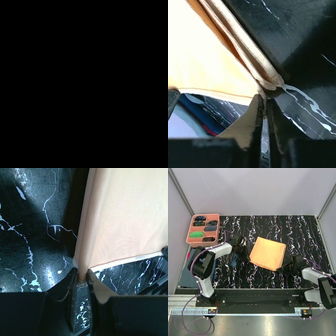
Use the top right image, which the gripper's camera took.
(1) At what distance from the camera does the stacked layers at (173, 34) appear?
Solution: 18.4 cm
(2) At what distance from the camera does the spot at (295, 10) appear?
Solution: 7.5 cm
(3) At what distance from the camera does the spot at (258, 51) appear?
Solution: 11.3 cm
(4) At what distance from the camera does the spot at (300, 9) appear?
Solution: 7.3 cm
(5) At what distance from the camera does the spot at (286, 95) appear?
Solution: 14.0 cm
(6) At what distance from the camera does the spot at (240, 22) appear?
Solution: 10.6 cm
